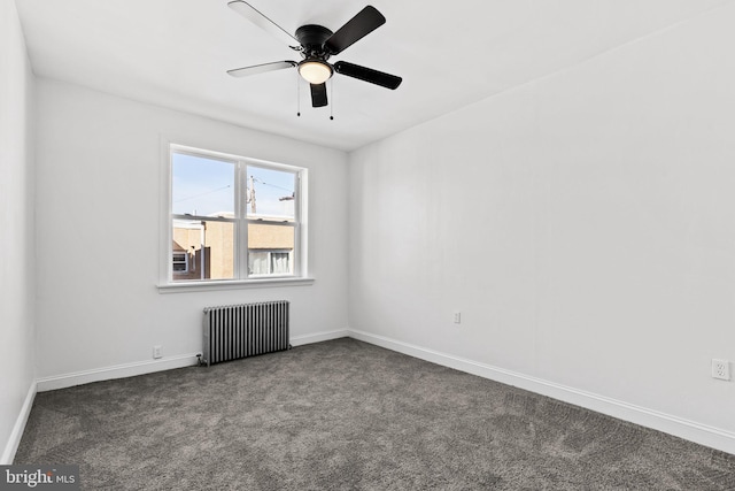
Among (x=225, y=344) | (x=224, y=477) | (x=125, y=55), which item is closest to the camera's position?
(x=224, y=477)

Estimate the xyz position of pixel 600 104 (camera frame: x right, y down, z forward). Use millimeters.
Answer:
(1721, -1045, 2814)

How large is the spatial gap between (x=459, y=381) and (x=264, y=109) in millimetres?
3237

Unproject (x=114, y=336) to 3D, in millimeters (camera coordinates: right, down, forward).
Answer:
(-2336, 837, 3510)

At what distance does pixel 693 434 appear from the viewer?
2.37m

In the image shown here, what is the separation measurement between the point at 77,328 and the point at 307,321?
2.36 meters

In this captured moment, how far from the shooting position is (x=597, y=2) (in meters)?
2.25

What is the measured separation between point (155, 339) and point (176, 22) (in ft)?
9.27

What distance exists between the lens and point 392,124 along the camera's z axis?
4.27 metres

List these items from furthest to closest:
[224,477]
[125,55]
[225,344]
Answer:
[225,344] > [125,55] > [224,477]

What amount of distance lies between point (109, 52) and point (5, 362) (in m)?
2.20

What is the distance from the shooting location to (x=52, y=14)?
7.84 feet

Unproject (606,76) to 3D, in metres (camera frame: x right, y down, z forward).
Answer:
(1.75, -1.23, 2.78)

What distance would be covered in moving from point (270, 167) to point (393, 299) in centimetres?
224

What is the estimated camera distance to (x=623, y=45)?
8.80 ft

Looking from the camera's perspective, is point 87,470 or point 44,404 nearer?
point 87,470

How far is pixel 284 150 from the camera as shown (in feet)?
15.5

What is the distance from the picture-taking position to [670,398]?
8.11 ft

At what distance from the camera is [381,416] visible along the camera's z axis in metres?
2.71

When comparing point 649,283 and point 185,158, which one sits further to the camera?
point 185,158

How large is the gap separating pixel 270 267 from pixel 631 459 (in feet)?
12.7

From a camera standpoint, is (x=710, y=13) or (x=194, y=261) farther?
(x=194, y=261)

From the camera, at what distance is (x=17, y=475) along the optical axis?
5.90 ft
